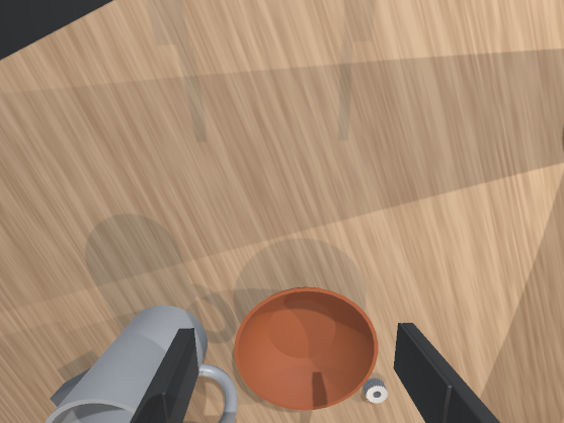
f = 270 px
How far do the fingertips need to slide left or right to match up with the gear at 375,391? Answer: Close to 8.8 centimeters right.
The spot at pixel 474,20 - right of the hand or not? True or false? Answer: True.
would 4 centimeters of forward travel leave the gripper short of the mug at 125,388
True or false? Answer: False.
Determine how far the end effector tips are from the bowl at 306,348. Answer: Around 14.4 centimeters, I'd say.
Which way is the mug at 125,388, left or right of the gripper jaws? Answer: Pretty sure it's left.
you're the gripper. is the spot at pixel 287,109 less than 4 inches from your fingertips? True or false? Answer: False.
